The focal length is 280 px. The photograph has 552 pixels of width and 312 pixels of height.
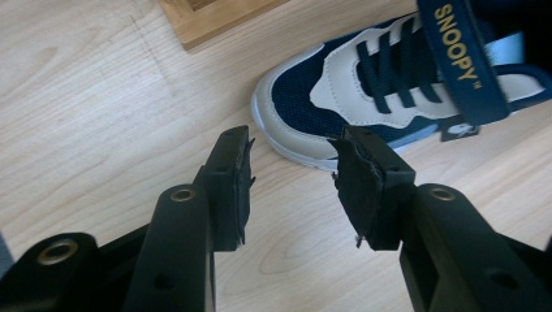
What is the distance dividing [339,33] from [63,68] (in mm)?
218

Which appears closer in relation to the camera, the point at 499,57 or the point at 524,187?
the point at 499,57

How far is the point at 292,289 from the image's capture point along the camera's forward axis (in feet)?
0.684

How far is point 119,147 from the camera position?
0.210m

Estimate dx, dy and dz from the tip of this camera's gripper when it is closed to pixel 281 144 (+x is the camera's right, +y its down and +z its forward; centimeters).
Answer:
(-0.1, -0.3, 8.4)

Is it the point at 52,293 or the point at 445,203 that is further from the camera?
the point at 445,203

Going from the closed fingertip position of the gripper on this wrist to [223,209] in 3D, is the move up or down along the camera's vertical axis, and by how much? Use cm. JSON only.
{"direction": "down", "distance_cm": 2.1}

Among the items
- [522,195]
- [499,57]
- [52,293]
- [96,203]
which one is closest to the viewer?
[52,293]

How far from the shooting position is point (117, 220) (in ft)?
0.673

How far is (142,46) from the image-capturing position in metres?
0.220

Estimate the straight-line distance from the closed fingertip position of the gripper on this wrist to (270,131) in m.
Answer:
0.085

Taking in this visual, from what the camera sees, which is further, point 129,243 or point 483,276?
point 129,243

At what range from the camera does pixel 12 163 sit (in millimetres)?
204

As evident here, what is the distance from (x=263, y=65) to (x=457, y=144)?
0.170m

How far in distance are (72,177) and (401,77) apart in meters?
0.237

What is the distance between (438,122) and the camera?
16.9cm

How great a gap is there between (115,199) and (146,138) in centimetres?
5.0

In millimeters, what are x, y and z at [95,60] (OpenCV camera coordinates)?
(-139, -74, 216)

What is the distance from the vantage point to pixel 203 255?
0.057 m

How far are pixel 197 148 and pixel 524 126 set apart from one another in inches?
10.57

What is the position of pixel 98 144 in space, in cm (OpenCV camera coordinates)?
(-13.3, -0.8, 21.0)

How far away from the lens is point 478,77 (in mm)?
144

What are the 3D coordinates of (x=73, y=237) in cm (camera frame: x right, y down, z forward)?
(-4.5, 1.8, 6.2)

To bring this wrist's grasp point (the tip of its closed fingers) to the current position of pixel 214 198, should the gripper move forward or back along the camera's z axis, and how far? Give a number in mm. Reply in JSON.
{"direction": "back", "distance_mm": 25}

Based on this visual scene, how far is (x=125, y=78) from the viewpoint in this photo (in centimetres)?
21.6

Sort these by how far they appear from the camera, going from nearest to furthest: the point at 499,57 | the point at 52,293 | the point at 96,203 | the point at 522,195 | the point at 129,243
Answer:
the point at 52,293 → the point at 129,243 → the point at 499,57 → the point at 96,203 → the point at 522,195

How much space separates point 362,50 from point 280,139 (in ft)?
0.253
